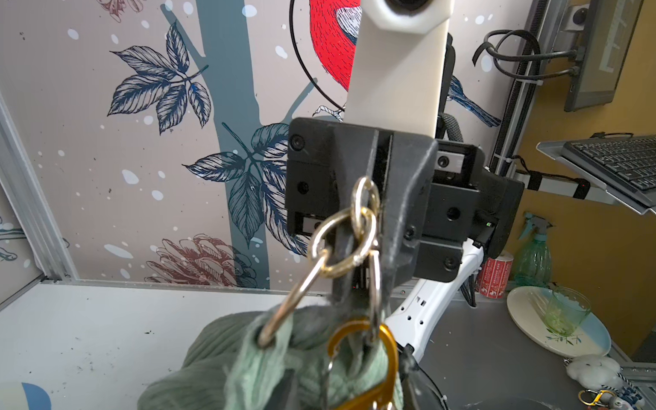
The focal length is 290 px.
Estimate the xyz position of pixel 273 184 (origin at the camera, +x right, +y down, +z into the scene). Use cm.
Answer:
(-11.8, -4.2, 66.3)

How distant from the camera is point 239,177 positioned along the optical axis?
2.169 feet

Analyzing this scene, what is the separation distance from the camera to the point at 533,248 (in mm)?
714

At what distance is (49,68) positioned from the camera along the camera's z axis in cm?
59.4

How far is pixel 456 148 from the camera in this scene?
14.7 centimetres

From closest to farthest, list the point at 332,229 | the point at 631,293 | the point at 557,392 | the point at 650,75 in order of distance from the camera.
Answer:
the point at 332,229 < the point at 557,392 < the point at 650,75 < the point at 631,293

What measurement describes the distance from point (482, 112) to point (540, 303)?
1.518ft

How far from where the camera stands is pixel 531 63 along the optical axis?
50.8 cm

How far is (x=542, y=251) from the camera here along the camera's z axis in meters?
0.707

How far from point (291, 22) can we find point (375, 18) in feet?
1.604

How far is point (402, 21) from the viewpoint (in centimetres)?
11.4

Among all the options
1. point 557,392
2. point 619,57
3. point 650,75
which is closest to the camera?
point 557,392

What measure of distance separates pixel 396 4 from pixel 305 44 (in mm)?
485

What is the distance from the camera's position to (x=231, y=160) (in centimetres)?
64.6

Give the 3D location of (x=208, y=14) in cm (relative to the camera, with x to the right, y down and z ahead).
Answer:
(-20.5, -31.1, 54.1)

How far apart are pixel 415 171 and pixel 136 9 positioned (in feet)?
2.115

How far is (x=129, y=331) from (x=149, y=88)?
44.7cm

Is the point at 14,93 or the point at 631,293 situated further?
the point at 631,293

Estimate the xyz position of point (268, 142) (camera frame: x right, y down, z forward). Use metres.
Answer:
(-0.121, -0.121, 0.627)

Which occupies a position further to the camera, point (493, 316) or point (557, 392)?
point (493, 316)

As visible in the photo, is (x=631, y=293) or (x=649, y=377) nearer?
(x=649, y=377)

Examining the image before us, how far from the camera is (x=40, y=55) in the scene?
0.585m

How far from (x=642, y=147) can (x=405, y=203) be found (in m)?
0.679
